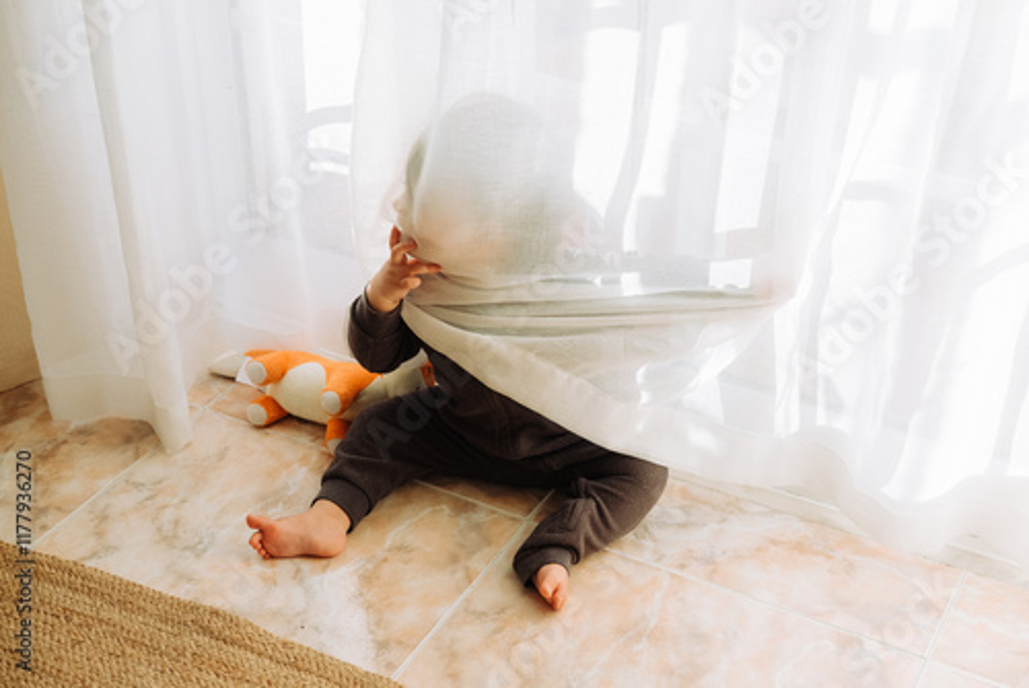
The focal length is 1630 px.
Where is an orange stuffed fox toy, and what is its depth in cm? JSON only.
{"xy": [305, 390], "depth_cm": 199.6}
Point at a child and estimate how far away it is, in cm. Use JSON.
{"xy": [457, 441], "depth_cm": 191.2}
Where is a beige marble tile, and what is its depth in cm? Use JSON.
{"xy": [285, 594], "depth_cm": 174.5}
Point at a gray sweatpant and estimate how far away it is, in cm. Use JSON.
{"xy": [459, 454], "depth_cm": 191.2}
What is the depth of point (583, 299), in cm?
173.8
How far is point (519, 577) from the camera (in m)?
1.778
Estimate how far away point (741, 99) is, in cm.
159.9
